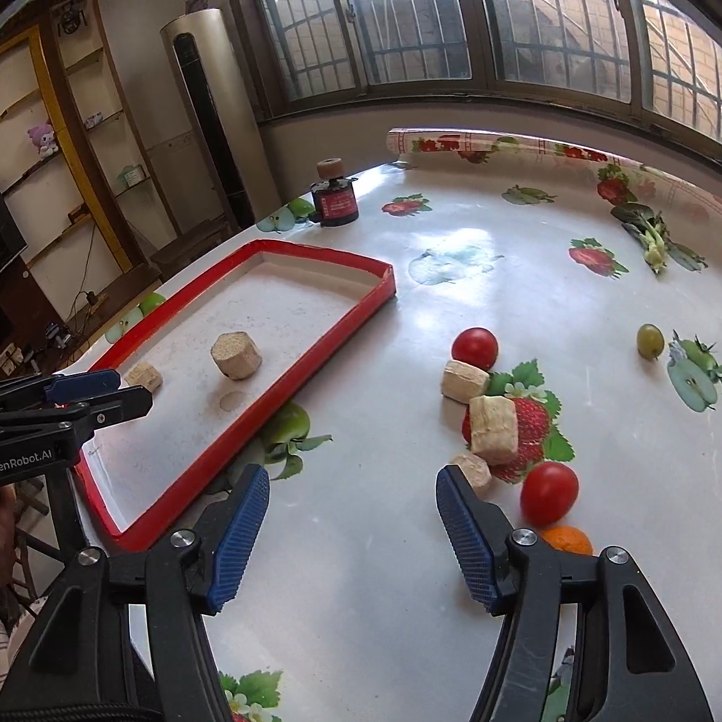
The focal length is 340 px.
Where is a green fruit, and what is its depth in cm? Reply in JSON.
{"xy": [290, 422], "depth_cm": 23.2}
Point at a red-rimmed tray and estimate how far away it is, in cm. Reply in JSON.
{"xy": [300, 299], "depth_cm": 32.1}
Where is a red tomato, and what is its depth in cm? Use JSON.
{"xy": [550, 490], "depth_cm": 14.1}
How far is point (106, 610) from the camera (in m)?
0.048
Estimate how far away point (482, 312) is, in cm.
26.5
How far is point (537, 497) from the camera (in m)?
0.144
